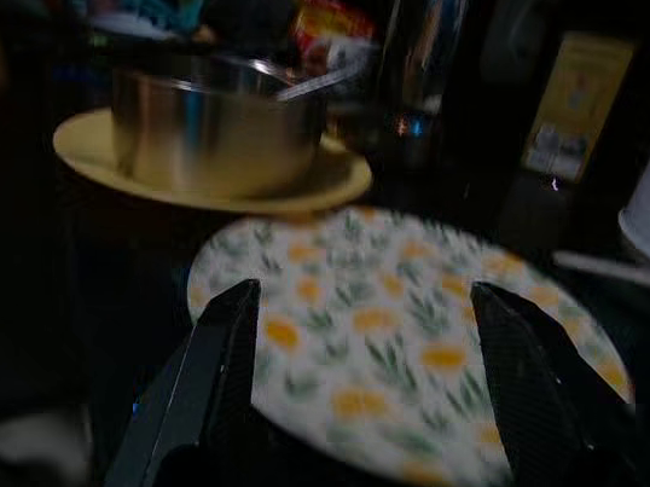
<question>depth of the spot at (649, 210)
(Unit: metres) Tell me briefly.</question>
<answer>Estimated at 0.362 metres.</answer>
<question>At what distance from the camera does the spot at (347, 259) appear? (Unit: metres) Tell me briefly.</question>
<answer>That's 0.273 metres.</answer>
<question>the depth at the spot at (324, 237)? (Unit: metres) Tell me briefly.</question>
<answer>Close to 0.289 metres.</answer>
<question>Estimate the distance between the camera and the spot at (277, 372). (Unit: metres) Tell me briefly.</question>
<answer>0.183 metres, roughly.</answer>
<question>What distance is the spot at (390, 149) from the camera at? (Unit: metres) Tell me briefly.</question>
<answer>Maybe 0.425 metres.</answer>
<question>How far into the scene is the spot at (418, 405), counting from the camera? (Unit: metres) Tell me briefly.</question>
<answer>Somewhere near 0.180 metres.</answer>
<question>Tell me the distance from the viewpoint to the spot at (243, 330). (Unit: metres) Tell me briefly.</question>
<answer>Its depth is about 0.090 metres.</answer>
